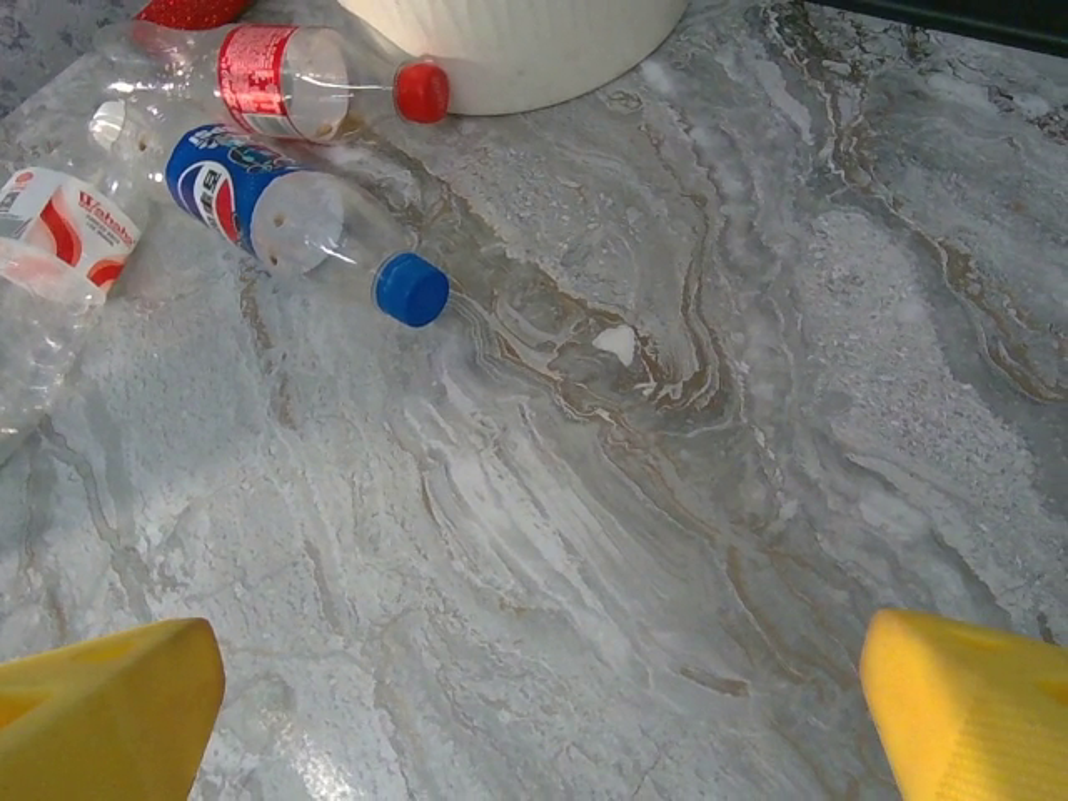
Q1. pos of the red-and-white label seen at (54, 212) relative to cam, x right, y down, z forward, in cm
A1. [-25.7, -10.0, 34.3]

Q2. Where is the blue-capped bottle located with respect to the camera? Answer as x, y, z in cm, with axes x right, y down, z forward.
A2. [-10.4, -8.2, 29.4]

